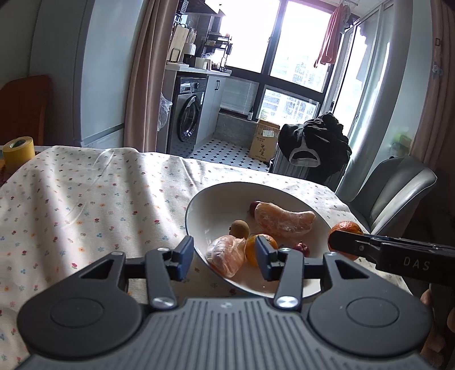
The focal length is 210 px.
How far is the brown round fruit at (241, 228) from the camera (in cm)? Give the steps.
Actual span ≈ 2.4 cm
Opposite edges: (229, 227), (249, 230)
Span in the image = √((249 - 229)² + (230 - 227)²) = 20 px
Distance from the camera = focal length · actual span / span in the image = 210 · 2.4 / 20 = 25.2 cm
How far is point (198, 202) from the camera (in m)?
0.268
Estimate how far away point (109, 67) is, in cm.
73.3
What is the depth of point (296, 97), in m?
2.396
